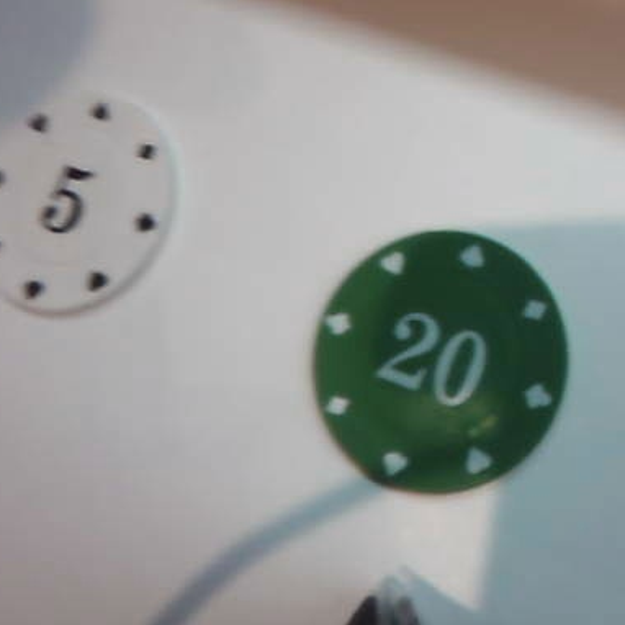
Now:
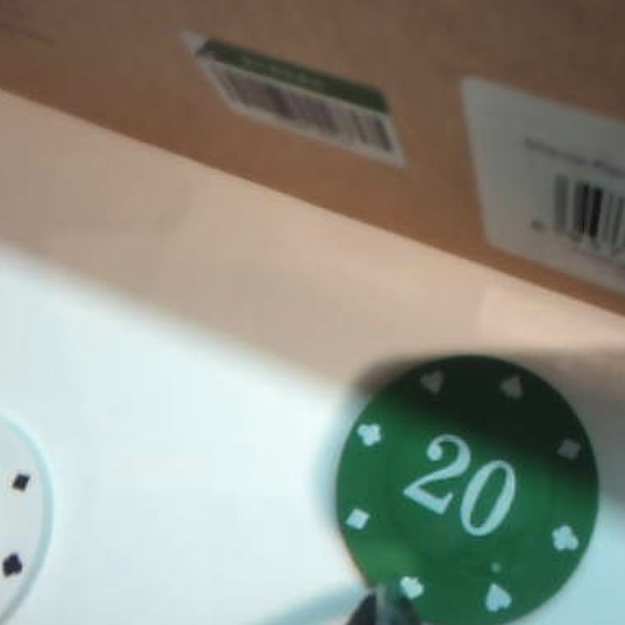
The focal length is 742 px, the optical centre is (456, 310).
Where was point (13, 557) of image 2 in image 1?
[146, 216]
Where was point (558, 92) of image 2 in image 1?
out of view
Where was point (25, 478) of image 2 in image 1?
[152, 148]
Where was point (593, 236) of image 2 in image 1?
out of view
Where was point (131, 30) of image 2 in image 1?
out of view
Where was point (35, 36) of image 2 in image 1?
out of view
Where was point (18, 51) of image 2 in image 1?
out of view
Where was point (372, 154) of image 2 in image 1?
out of view
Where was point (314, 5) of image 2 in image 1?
out of view
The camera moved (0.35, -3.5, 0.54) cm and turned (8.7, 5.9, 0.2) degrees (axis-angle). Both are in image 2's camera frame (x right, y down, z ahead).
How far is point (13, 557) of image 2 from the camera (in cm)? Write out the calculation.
Match in image 1: (146, 216)
Lens distortion: small
With the camera's turn undone = (146, 216) rotated by (-8.7, -5.9, -0.2) degrees = (55, 329)
Disparity in y = 329 - 557 = -228 px
Pixels from centre = 329 - 310 = 19 px
Depth = (focal length * move down - pixels from centre * move ahead) / disparity = (742 * (-3.5) - 19 * 0.54) / (-228) = (-2597 - 10.26) / (-228) = -2607.26 / (-228) = 11.4 cm
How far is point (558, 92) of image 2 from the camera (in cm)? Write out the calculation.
Match in image 1: out of view, so can't triangulate
Estimated depth ~ 7.0 cm
